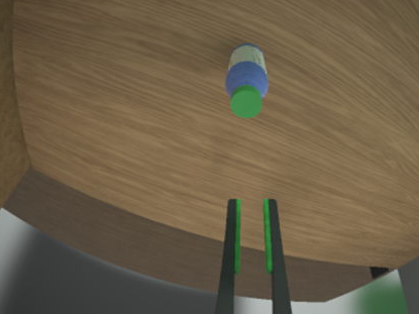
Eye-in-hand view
Could you estimate how far the spot at pixel (12,178) is from the camera?
(A) 52.6 centimetres
(B) 174.8 centimetres
(C) 95.9 centimetres
(D) 318.8 centimetres
A
For this image, is the bottle seen at (246,80) less than 13 centimetres away from the camera?
(A) Yes
(B) No
B
how far between the bottle seen at (246,80) and the spot at pixel (382,113)
(A) 30.3 centimetres
(B) 15.8 centimetres
(C) 112.2 centimetres
(D) 58.3 centimetres
A
Does the spot at pixel (53,63) fall at a range of less than 20 centimetres from the camera?
(A) No
(B) Yes
A
